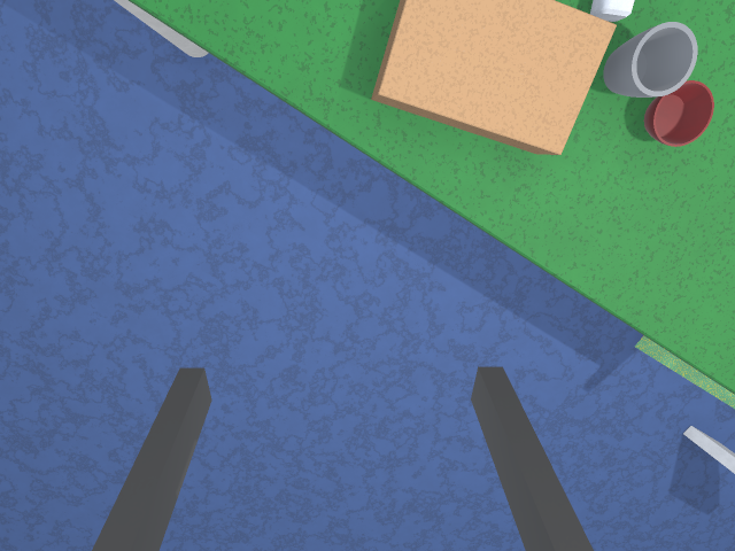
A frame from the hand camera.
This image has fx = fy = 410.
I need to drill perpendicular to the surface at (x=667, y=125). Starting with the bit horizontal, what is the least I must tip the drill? 90°
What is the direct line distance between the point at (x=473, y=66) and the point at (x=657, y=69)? 7.0 inches
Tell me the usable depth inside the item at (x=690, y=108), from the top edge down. 0.8 inches
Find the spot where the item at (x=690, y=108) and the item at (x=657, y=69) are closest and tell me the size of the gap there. 0.3 inches
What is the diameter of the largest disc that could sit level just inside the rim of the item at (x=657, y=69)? 1.8 inches
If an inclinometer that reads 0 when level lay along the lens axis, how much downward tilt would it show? 71°
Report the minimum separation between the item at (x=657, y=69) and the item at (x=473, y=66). 0.9 inches
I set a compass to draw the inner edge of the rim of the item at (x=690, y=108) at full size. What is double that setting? 2.0 inches
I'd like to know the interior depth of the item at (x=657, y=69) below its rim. 1.6 inches
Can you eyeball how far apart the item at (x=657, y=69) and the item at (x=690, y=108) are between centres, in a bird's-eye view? 2.4 inches
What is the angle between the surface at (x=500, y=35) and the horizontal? 0°
